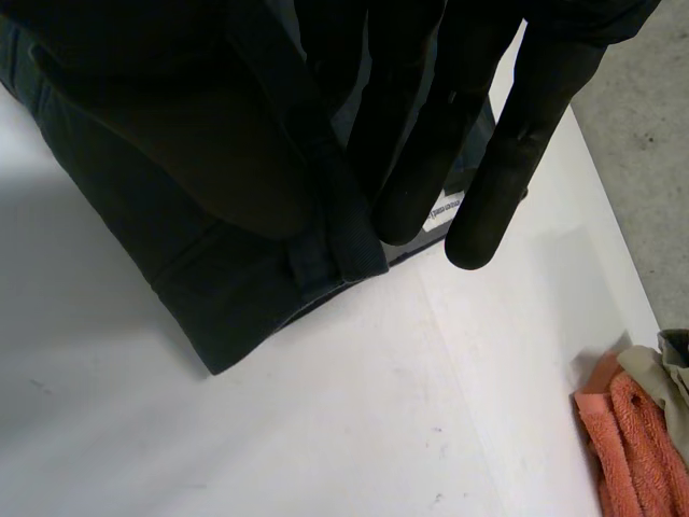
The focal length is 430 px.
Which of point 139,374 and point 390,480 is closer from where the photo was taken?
point 139,374

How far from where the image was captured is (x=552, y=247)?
430 millimetres

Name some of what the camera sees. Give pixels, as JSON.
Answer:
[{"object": "waistband", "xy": [215, 259]}]

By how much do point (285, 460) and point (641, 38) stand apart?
730 millimetres

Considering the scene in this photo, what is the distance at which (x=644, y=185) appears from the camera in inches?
24.64

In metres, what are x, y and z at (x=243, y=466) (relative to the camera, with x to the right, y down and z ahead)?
(-0.038, 0.082, 0.163)

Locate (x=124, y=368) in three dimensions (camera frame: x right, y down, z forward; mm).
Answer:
(-75, 39, 146)

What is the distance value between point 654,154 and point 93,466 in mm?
748

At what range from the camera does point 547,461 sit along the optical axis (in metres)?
0.309

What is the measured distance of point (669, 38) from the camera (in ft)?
1.890

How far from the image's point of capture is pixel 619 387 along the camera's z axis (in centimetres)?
33.5

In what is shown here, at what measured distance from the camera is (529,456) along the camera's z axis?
0.970 feet

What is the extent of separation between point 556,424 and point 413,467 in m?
0.173

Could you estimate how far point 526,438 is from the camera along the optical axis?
0.300m

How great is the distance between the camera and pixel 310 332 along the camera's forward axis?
203 mm

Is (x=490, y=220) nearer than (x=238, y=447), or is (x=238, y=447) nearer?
(x=490, y=220)

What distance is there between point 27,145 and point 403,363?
0.198 meters

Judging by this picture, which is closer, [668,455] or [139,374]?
[139,374]
